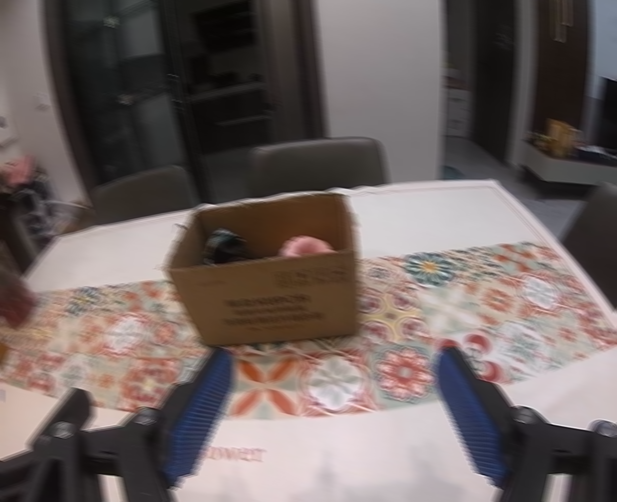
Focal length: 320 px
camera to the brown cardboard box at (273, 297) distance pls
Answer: About 1.3 ft
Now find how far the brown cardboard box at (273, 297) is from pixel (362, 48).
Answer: About 4.5 ft
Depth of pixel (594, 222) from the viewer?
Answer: About 1.7 ft
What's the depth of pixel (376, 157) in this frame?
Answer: About 2.7 ft
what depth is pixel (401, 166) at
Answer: About 5.3 ft
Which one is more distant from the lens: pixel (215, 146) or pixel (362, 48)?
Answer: Pixel (215, 146)
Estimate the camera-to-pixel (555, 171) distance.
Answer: About 6.1 ft
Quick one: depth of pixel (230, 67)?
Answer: About 10.9 ft
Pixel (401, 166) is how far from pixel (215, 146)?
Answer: About 8.7 ft
